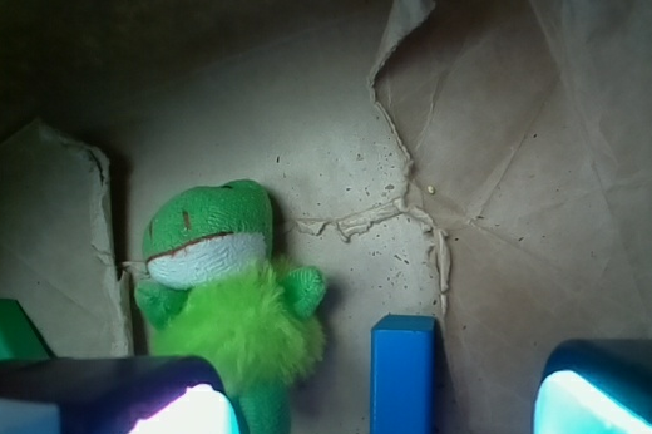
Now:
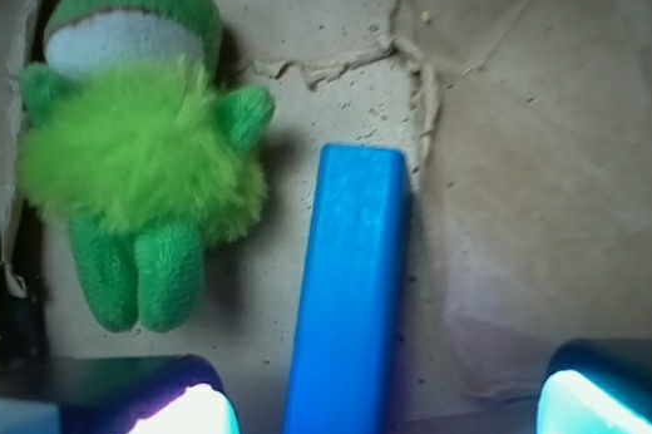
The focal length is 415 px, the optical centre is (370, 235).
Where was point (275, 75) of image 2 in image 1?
[316, 233]
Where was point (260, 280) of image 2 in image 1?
[326, 396]
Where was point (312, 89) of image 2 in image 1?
[347, 241]
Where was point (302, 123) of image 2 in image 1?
[343, 269]
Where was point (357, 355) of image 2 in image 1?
out of view
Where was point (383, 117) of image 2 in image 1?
[405, 261]
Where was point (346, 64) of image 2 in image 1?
[372, 221]
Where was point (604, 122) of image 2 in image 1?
[581, 252]
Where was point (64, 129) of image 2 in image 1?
[182, 334]
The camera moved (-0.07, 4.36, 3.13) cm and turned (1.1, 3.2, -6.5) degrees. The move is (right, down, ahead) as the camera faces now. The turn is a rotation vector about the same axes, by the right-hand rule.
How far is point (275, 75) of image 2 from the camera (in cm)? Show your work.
Match in image 1: (316, 233)
Lens distortion: small
With the camera's turn undone = (316, 233) rotated by (-1.1, -3.2, 6.5) degrees = (292, 233)
Shift in y = 233 - 75 = 158 px
Pixels from centre = 233 - 235 = -2 px
Depth = (focal length · move down - pixels from centre · move ahead) / shift = (415 · 4.36 - (-2) · 3.13) / 158 = (1809.4 - (-6.26)) / 158 = 1815.66 / 158 = 11.5 cm
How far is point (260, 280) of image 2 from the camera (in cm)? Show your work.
Match in image 1: (326, 396)
Lens distortion: small
With the camera's turn undone = (326, 396) rotated by (-1.1, -3.2, 6.5) degrees = (283, 399)
Shift in y = 399 - 280 = 119 px
Pixels from centre = 399 - 235 = 164 px
Depth = (focal length · move down - pixels from centre · move ahead) / shift = (415 · 4.36 - 164 · 3.13) / 119 = (1809.4 - 513.32) / 119 = 1296.08 / 119 = 10.9 cm
